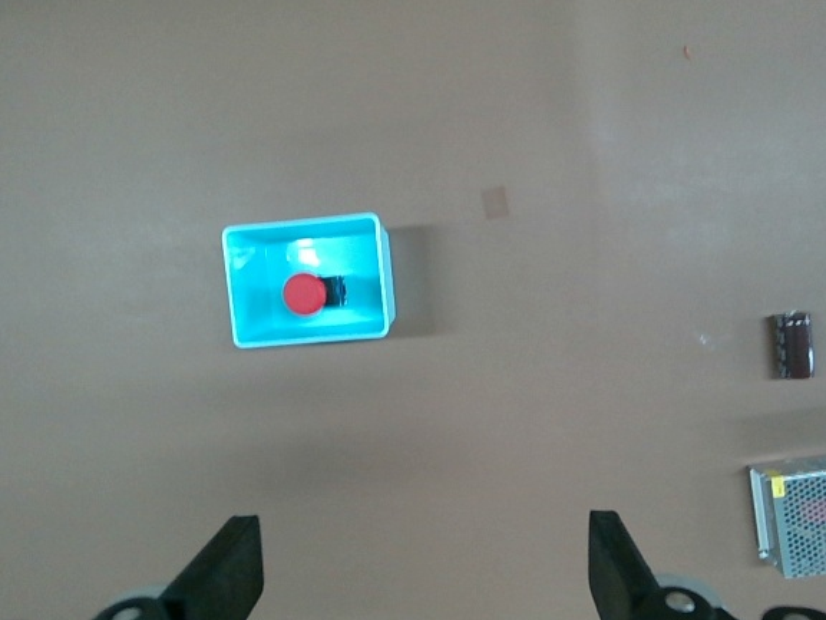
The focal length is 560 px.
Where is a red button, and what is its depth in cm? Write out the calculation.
Location: (304, 289)
Opposite edges: (283, 294), (326, 294)
Size in pixels = 326 - 283 = 43 px
True size ≈ 3.8 cm
Distance = focal length * true size / size in pixels = 560 * 3.8 / 43 = 49.5 cm
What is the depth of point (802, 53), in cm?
51.8
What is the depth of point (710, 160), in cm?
53.0
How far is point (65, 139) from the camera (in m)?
0.572
